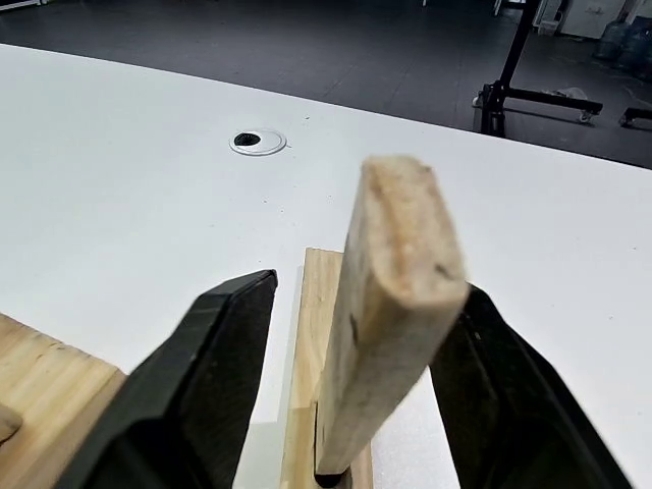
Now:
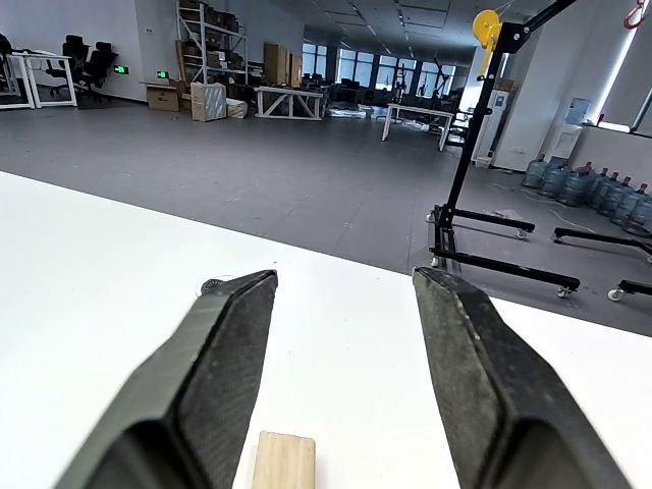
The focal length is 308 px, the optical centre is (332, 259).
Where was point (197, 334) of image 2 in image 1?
on the gripper
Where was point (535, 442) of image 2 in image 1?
on the gripper
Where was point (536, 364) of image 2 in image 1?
on the gripper
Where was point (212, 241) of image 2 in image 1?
[239, 101]
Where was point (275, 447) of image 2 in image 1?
[324, 262]
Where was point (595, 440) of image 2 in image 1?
on the gripper
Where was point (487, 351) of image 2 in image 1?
on the gripper
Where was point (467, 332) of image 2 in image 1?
on the gripper
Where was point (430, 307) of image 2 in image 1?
on the gripper
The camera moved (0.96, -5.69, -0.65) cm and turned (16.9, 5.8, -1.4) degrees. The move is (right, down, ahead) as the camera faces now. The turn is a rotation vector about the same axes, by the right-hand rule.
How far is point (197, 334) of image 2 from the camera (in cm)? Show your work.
In image 1: it moves with the camera, so can't triangulate
Depth ≈ 6.2 cm
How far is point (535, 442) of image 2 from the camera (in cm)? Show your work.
In image 1: it moves with the camera, so can't triangulate
Depth ≈ 5.2 cm
